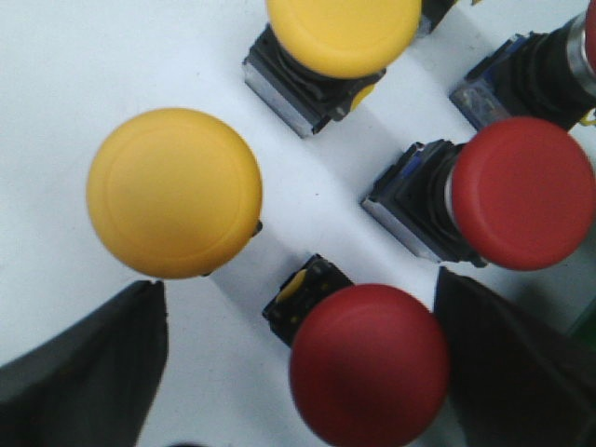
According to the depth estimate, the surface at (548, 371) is 75 mm from the camera.
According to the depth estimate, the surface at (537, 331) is 85 mm from the camera.
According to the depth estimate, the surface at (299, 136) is 182 mm from the camera.
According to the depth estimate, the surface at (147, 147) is 100 mm from the camera.
